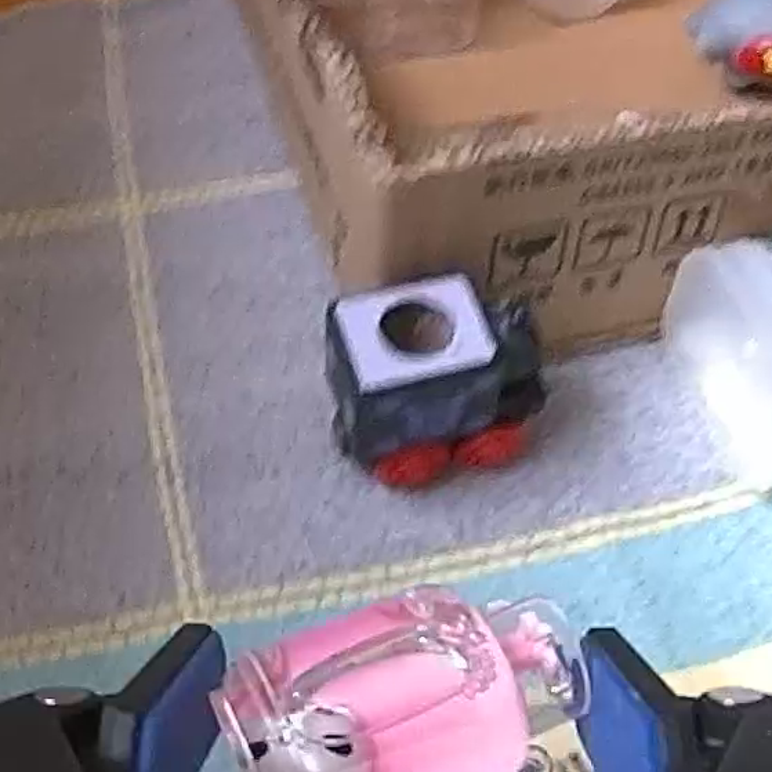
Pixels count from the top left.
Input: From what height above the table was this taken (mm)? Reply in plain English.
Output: The lens's height over the table is 219 mm.
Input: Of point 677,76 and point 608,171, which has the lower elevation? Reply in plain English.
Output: The one that's lower is point 677,76.
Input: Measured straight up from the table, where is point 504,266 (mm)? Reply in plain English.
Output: Relative to the table, the height of point 504,266 is 41 mm.
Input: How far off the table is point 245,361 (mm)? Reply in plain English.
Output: Point 245,361 is 0 mm above the table.
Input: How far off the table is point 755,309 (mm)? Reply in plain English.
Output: Relative to the table, the height of point 755,309 is 40 mm.
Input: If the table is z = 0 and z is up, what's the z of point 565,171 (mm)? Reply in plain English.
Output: Point 565,171 is 70 mm above the table.
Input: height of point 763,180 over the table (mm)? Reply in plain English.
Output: Point 763,180 is 56 mm above the table.
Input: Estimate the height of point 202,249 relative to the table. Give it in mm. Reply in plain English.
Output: Measured up from the table, point 202,249 is at 0 mm.
